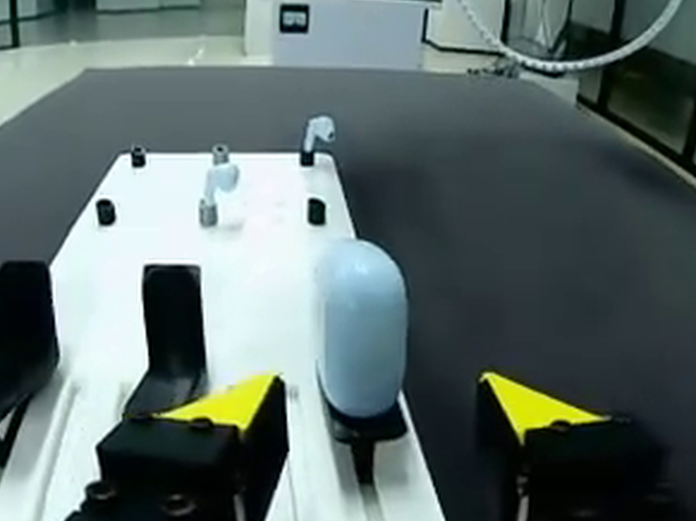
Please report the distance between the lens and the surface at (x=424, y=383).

7.3 inches

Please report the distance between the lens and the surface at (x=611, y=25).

117.7 inches

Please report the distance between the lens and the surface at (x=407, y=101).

21.2 inches

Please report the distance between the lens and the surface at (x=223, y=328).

7.9 inches

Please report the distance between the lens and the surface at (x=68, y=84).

22.0 inches

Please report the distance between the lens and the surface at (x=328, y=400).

5.5 inches

